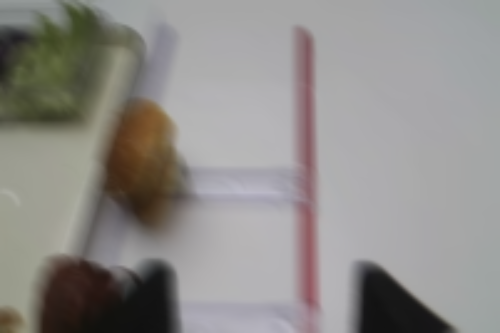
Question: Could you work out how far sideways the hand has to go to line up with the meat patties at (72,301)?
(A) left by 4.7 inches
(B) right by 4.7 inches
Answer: (A) left by 4.7 inches

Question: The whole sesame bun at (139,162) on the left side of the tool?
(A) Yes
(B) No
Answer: (A) Yes

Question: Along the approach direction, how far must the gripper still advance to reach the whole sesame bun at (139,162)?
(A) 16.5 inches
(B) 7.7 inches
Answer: (B) 7.7 inches

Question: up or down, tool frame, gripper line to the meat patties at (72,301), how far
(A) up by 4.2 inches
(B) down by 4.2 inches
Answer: (B) down by 4.2 inches

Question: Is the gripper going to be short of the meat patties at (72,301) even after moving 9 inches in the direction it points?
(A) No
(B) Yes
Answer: (A) No

